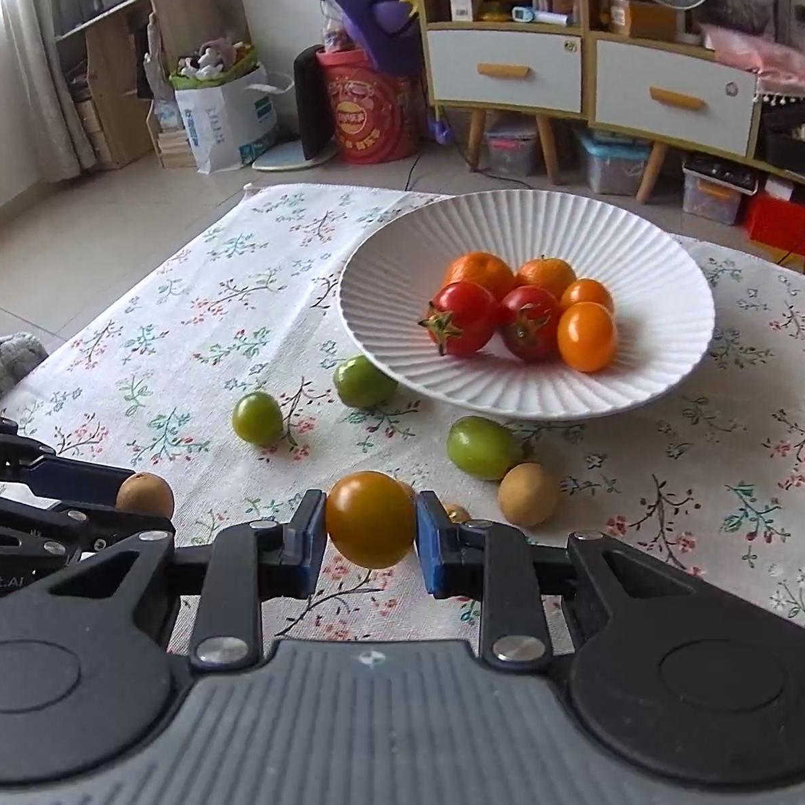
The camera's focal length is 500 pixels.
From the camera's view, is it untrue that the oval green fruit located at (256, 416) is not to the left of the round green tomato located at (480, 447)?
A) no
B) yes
B
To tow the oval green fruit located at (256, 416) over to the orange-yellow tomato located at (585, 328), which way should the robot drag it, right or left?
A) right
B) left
A
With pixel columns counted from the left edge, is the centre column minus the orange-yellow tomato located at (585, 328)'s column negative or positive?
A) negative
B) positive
A
